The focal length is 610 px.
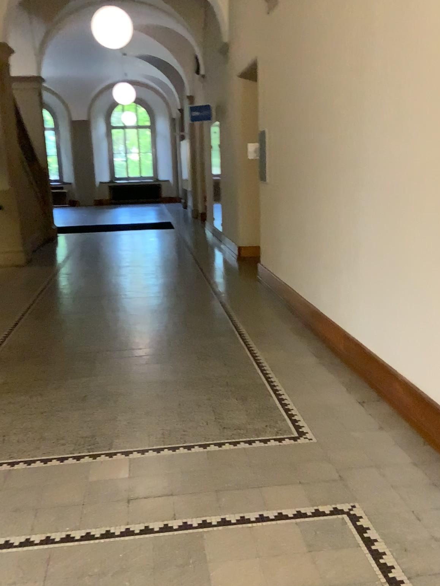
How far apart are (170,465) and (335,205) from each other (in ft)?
8.24

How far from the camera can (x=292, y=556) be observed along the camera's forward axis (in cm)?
232

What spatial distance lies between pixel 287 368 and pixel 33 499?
2.17 metres

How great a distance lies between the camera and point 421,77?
124 inches

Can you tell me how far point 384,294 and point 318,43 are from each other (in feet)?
7.47

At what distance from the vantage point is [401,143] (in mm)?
3441

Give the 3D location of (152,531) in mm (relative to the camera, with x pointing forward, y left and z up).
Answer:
(2499, 275, -978)

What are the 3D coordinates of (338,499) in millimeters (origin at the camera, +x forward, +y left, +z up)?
(2689, -522, -911)

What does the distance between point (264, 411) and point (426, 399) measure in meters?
0.95

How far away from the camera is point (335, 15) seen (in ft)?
14.6

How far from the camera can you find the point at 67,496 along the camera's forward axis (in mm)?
2776

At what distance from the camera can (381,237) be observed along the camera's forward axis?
12.5 ft

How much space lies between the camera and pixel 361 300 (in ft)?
13.9

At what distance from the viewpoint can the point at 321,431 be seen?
133 inches

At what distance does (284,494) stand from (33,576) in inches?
43.9

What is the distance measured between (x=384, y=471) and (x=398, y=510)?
34 cm

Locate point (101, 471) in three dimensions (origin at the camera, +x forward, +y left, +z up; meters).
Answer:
(3.00, 0.59, -0.88)

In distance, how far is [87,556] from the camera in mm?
2357
